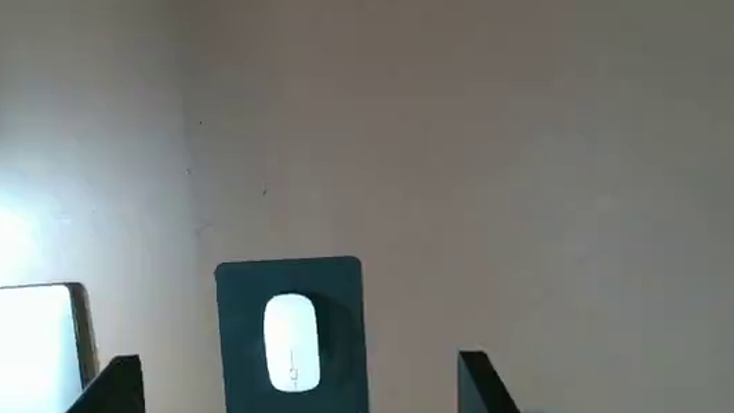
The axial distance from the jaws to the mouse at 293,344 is 0.41 meters.
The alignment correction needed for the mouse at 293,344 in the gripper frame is 0.04 meters left and 0.19 meters down.
